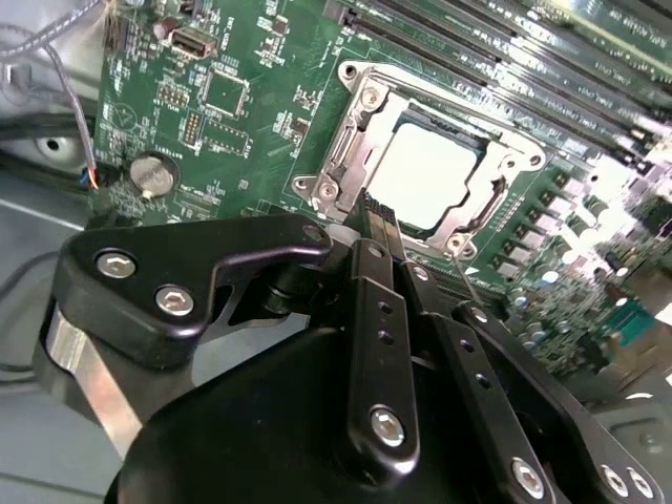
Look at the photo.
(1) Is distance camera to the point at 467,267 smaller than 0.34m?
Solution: Yes.
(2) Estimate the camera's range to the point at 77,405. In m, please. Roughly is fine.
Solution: 0.08m.
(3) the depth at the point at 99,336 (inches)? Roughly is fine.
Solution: 3in.
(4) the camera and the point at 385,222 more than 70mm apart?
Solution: Yes.
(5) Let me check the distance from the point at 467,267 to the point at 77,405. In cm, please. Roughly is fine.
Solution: 19cm.
